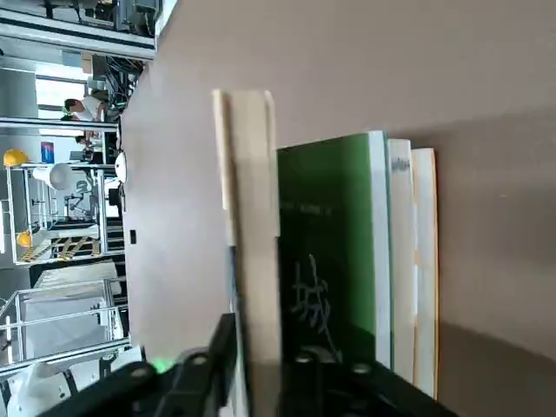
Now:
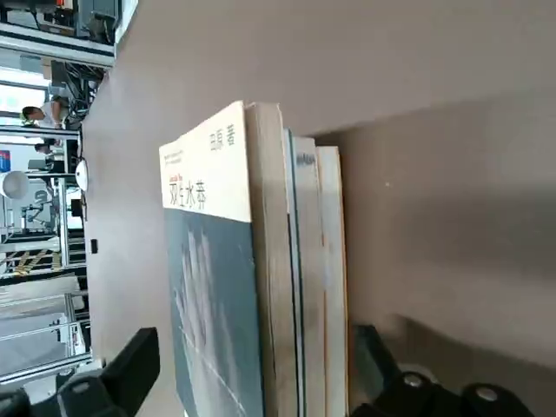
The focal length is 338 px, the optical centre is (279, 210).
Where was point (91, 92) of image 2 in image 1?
[130, 85]
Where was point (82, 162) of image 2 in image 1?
[121, 155]
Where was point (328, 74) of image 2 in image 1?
[421, 63]
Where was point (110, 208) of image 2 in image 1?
[150, 201]
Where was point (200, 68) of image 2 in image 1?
[251, 58]
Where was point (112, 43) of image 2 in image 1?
[153, 36]
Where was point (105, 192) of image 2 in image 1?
[144, 184]
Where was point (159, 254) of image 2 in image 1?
[202, 250]
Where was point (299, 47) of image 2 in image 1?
[380, 32]
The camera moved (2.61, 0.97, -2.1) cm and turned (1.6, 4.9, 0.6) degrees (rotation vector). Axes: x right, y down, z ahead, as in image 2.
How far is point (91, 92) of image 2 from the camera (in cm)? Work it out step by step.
Match in image 1: (130, 85)
Lens distortion: small
With the camera's turn undone = (130, 85) rotated by (-1.6, -4.9, -0.6) degrees = (94, 92)
Parallax in x = 94 - 91 = 3 px, too small to triangulate
Depth ≈ 122.0 cm
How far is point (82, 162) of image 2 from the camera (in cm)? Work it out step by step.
Match in image 1: (121, 155)
Lens distortion: small
With the camera's turn undone = (121, 155) rotated by (-1.6, -4.9, -0.6) degrees = (84, 164)
Parallax in x = 84 - 82 = 2 px, too small to triangulate
Depth ≈ 149.5 cm
